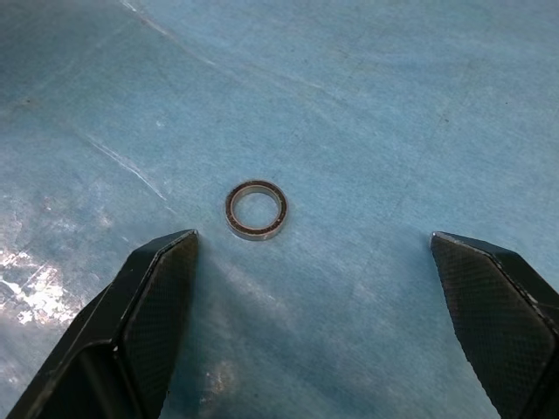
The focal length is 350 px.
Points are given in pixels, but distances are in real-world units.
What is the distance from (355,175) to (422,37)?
0.094m

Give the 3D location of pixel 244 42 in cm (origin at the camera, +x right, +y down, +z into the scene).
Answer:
(-1.4, -7.5, 15.3)

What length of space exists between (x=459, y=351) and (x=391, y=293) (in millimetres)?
24

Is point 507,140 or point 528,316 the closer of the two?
point 528,316

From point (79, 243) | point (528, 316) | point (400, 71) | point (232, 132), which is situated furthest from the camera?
point (400, 71)

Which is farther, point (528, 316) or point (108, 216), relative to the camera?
point (108, 216)

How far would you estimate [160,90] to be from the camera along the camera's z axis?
134 millimetres

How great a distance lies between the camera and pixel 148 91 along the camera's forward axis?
13.3cm

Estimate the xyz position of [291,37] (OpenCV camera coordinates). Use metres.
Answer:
(0.007, -0.079, 0.157)

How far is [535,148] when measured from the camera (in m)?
0.137

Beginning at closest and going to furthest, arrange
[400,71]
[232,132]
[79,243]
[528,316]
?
[528,316], [79,243], [232,132], [400,71]

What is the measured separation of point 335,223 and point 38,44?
14.1 centimetres

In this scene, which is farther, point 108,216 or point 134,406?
point 108,216

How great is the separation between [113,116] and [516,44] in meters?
0.189

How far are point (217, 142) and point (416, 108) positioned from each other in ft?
0.269

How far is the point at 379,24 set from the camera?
16.7 centimetres

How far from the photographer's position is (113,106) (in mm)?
129

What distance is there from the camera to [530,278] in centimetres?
6.9

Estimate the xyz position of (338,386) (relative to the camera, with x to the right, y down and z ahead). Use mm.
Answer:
(17, 46, 91)

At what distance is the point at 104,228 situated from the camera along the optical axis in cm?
10.6

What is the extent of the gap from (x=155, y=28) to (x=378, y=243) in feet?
0.436

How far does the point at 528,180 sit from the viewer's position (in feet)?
0.422

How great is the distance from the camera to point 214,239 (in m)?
0.107
